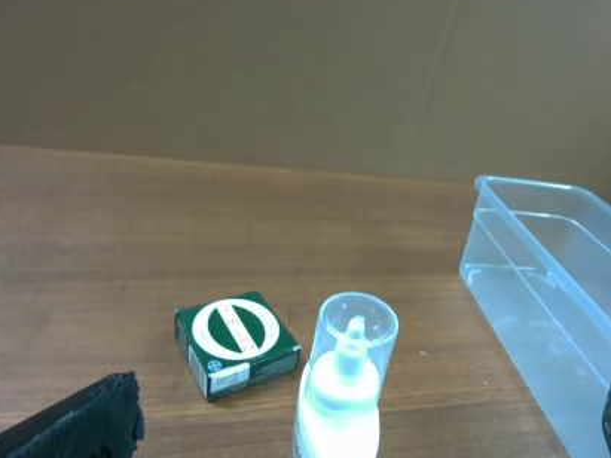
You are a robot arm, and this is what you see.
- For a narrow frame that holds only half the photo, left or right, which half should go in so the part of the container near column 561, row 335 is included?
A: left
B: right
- B
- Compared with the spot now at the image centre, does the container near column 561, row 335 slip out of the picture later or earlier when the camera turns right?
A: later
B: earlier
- A
